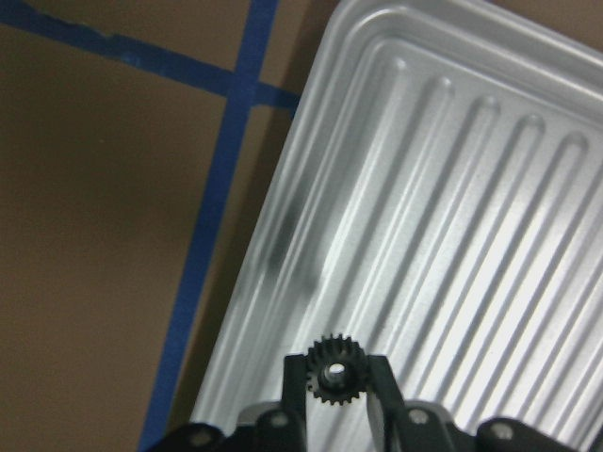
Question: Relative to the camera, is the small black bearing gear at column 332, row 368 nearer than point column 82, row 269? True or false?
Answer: true

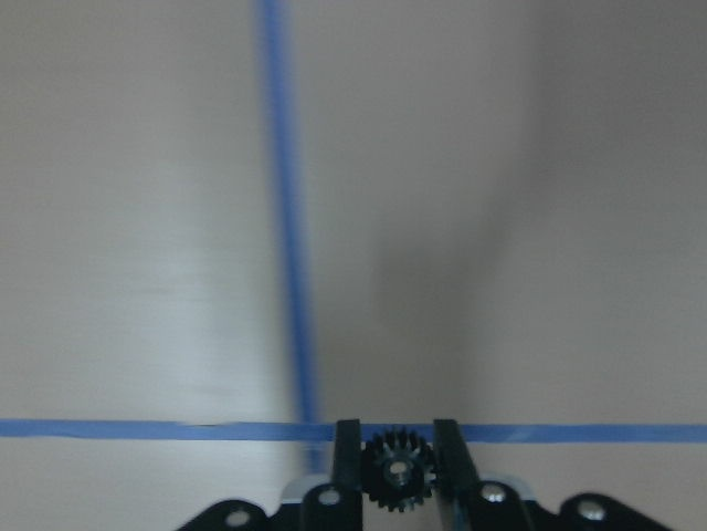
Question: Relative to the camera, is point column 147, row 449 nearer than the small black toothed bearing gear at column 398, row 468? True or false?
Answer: false

